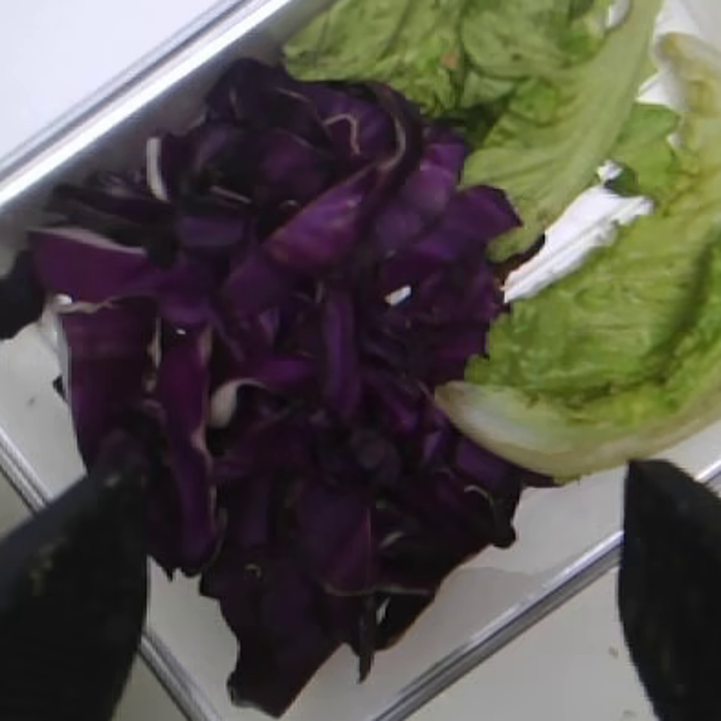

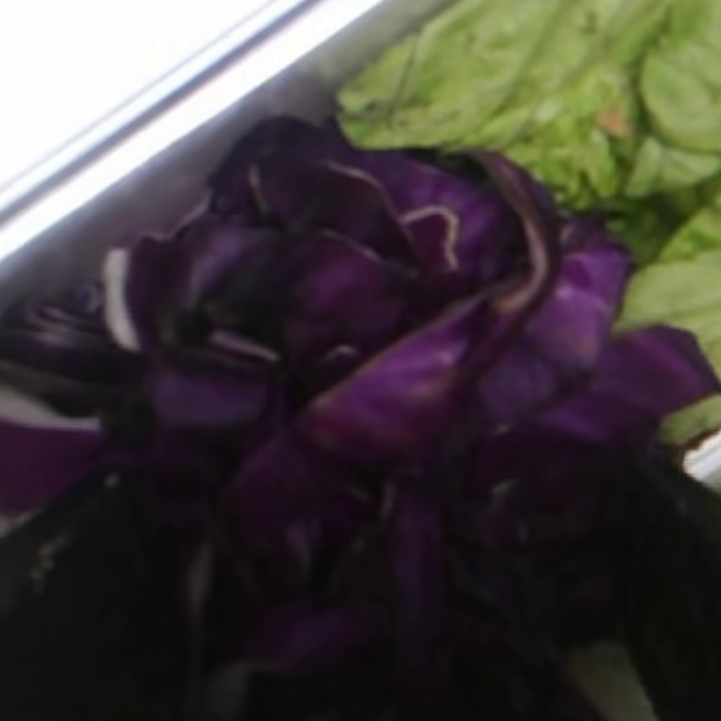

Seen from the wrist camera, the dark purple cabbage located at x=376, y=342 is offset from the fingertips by 0.1 centimetres to the left.
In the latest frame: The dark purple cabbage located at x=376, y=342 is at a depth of 12.2 centimetres.
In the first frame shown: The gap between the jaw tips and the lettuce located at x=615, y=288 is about 11.1 centimetres.
